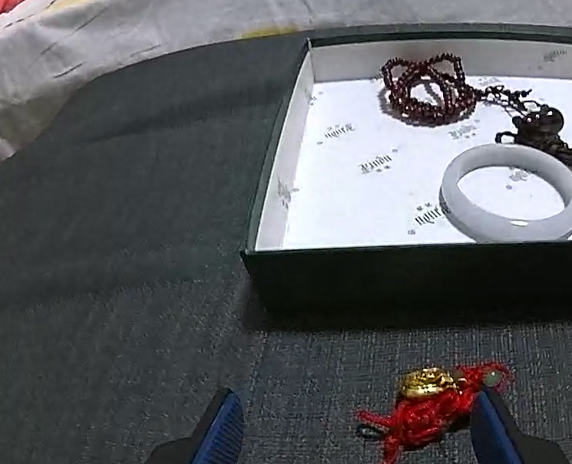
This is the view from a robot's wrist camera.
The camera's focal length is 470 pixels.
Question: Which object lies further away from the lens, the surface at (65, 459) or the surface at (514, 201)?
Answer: the surface at (514, 201)

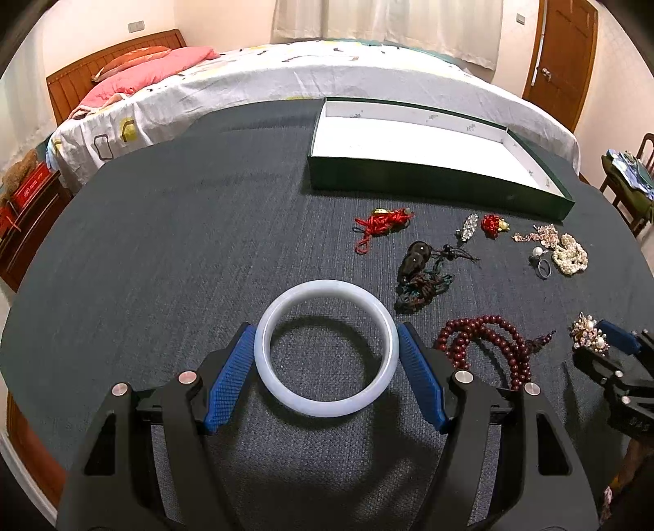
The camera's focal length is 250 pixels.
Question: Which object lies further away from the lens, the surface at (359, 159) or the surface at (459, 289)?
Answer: the surface at (359, 159)

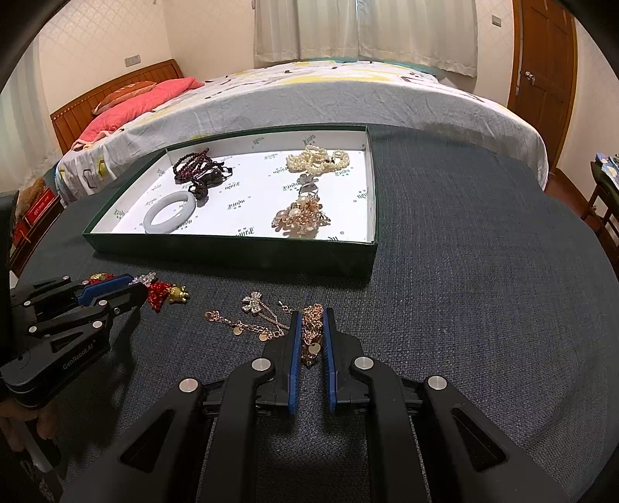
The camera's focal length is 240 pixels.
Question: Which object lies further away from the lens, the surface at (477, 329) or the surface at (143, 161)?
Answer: the surface at (143, 161)

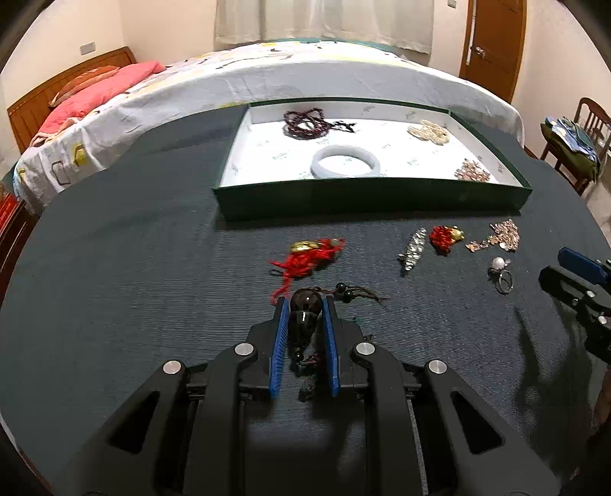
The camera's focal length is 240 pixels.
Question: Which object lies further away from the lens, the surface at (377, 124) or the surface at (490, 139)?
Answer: the surface at (490, 139)

